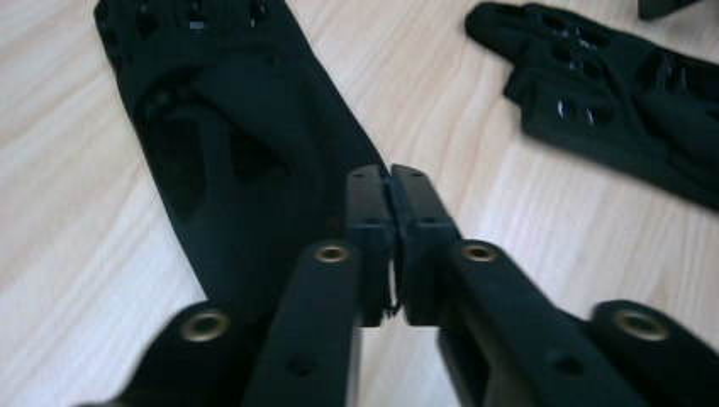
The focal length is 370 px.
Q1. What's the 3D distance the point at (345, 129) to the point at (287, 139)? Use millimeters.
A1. approximately 27 mm

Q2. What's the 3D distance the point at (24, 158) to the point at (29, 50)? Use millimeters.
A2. approximately 67 mm

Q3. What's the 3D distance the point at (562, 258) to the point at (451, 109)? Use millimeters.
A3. approximately 94 mm

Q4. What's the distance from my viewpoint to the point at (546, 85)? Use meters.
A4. approximately 0.195 m

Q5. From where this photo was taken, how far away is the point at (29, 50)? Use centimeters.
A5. approximately 18.9 cm

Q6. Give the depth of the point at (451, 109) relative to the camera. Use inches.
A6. approximately 7.9 in

